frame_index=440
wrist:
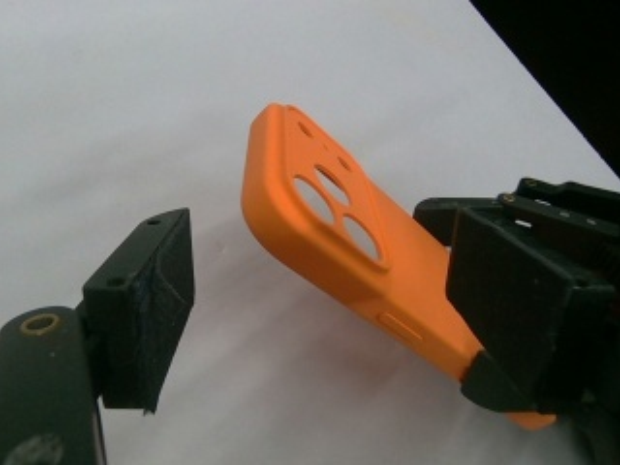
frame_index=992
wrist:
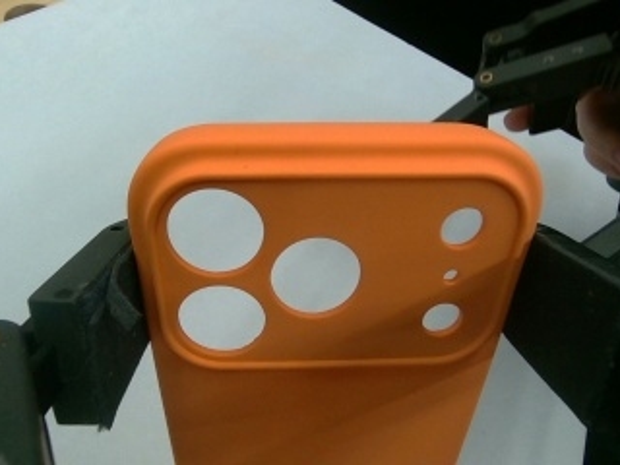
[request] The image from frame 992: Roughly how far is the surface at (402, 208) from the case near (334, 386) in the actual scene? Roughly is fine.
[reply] Close to 4 centimetres.
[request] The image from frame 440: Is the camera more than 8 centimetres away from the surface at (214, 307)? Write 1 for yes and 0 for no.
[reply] 1
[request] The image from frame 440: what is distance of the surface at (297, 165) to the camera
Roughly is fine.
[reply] Somewhere near 12 centimetres.
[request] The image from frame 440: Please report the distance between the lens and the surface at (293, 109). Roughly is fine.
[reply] The camera is 15 centimetres from the surface at (293, 109).
